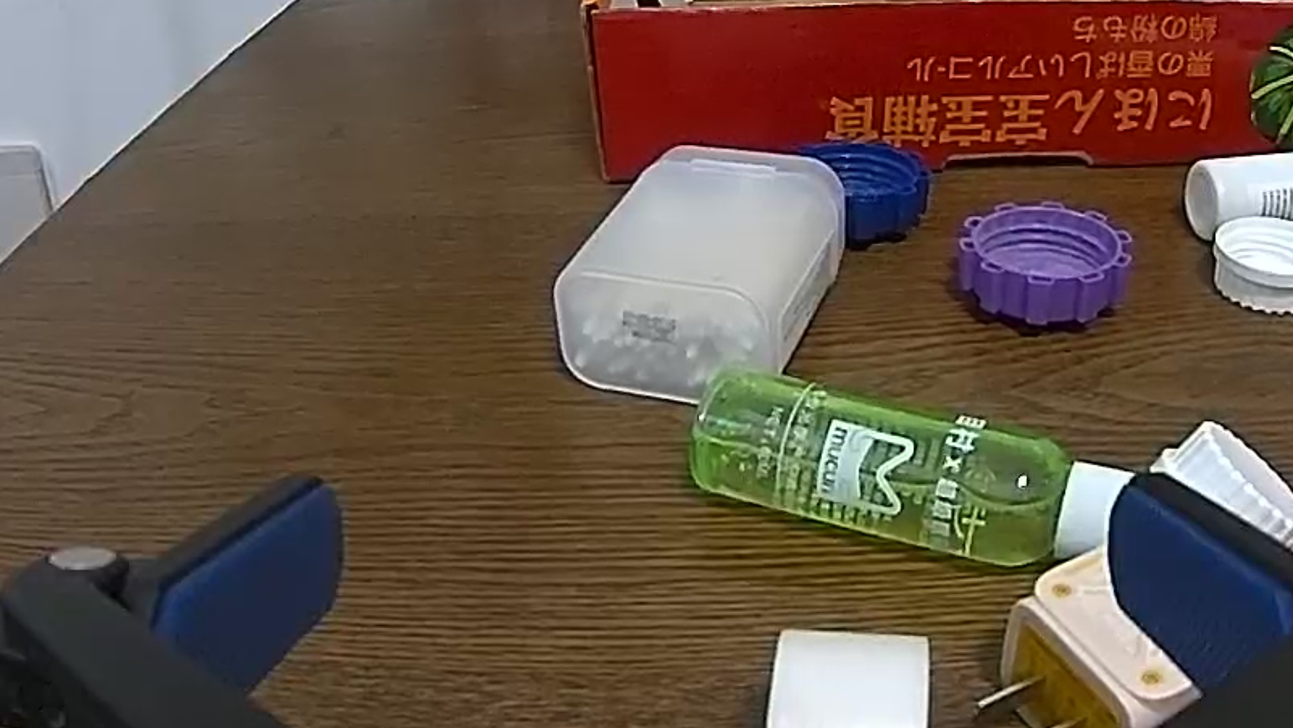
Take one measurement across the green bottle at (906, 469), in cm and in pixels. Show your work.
Actual size ~ 3.0 cm
Edges: (889, 538), (921, 413)
Size in pixels = sqrt((921 - 889)**2 + (538 - 413)**2) = 129 px
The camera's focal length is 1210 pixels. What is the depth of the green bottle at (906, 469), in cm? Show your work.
Depth = focal length * actual size / size in pixels = 1210 * 3.0 / 129 = 28.1 cm
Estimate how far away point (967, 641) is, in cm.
24.9
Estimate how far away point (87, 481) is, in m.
0.305
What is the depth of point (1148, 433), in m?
0.312
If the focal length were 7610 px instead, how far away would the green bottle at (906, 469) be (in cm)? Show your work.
Depth = focal length * actual size / size in pixels = 7610 * 3.0 / 129 = 177.0 cm
